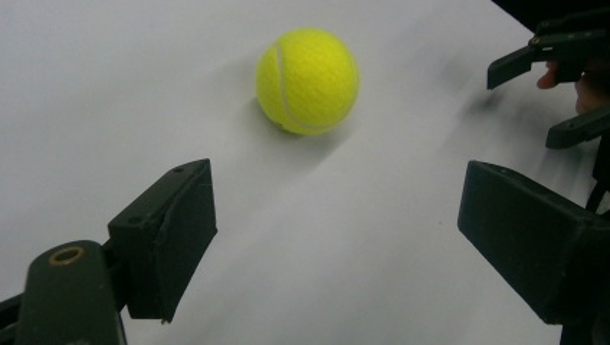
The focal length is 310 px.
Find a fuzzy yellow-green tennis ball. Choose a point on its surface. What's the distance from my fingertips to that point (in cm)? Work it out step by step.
Where the fingertips would meet: pixel (333, 178), depth ≈ 11.2 cm
Fuzzy yellow-green tennis ball: pixel (308, 76), depth ≈ 17.3 cm
Ahead = object depth - fingertip depth = 17.3 - 11.2 = 6.1 cm
Right of the fingertips ≈ -0.8 cm
Down from the fingertips ≈ -5.5 cm
Distance = √(ahead² + right² + down²) = √(6.1² + (-0.8)² + (-5.5)²) = 8.3 cm
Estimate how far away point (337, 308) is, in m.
0.18
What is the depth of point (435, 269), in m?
0.21
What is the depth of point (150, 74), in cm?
21.0
